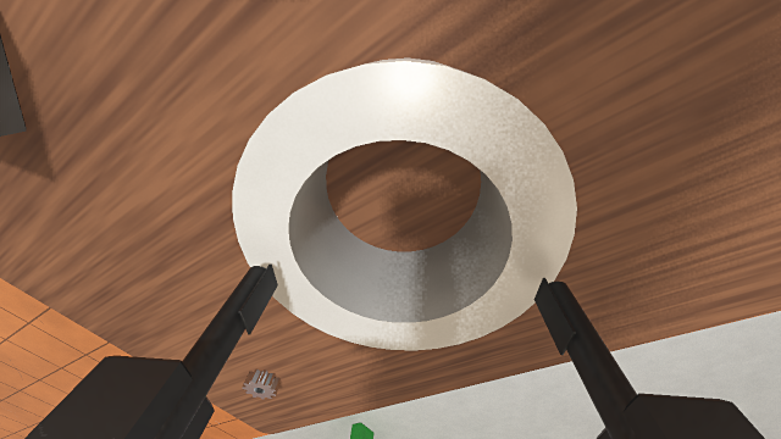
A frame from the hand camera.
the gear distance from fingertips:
199 mm
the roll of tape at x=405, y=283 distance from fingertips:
39 mm
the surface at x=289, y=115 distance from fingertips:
63 mm
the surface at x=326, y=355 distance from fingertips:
153 mm
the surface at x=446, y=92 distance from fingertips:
61 mm
